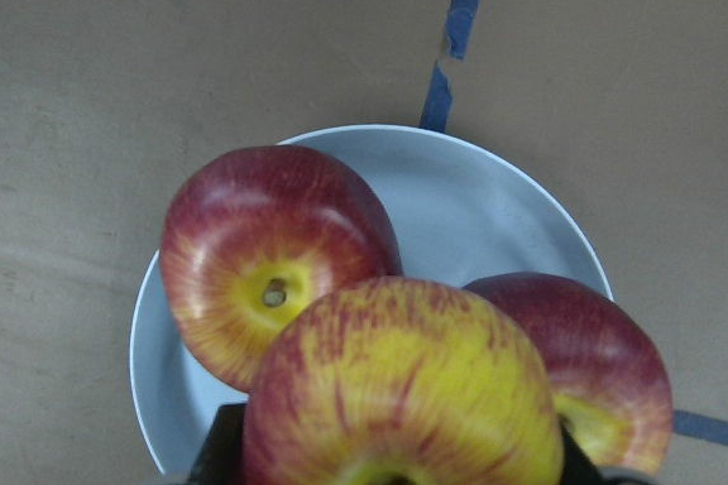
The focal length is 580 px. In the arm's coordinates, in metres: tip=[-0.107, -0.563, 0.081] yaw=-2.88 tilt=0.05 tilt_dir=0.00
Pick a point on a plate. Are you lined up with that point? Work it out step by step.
Plate: pixel (470, 219)
Going straight down, the gripper lands at: (377, 344)
Gap right in the picture ≈ 0.037 m
Gap up in the picture ≈ 0.051 m
Picture right, in the arm's axes = (cos(yaw), sin(yaw)) = (cos(-2.88), sin(-2.88)) = (-0.966, -0.259)
Picture up, in the arm's axes = (-sin(yaw), cos(yaw)) = (0.259, -0.966)
Move = gap right × picture right + gap up × picture up = 0.037 × (-0.966, -0.259) + 0.051 × (0.259, -0.966) = (-0.023, -0.059) m
Goal = tip + move = (-0.107, -0.563) + (-0.023, -0.059) = (-0.130, -0.622) m
Length of the move = √((-0.023)² + (-0.059)²) = 0.063 m
Lined up (within 0.02 m)? 0.063 ≥ 0.02, so no
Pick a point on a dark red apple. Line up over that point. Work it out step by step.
Dark red apple: pixel (606, 368)
Going straight down, the gripper lands at: (377, 344)
Gap right in the picture ≈ 0.065 m
Gap up in the picture ≈ 0.014 m (as if seen from straight overhead; perspective puts the point's pixel below the landing spot)
Picture right, in the arm's axes = (cos(yaw), sin(yaw)) = (cos(-2.88), sin(-2.88)) = (-0.966, -0.259)
Picture up, in the arm's axes = (-sin(yaw), cos(yaw)) = (0.259, -0.966)
Move = gap right × picture right + gap up × picture up = 0.065 × (-0.966, -0.259) + 0.014 × (0.259, -0.966) = (-0.059, -0.030) m
Goal = tip + move = (-0.107, -0.563) + (-0.059, -0.030) = (-0.166, -0.593) m
Length of the move = √((-0.059)² + (-0.030)²) = 0.066 m
Lined up to begin with (within 0.02 m)? 0.066 ≥ 0.02, so no
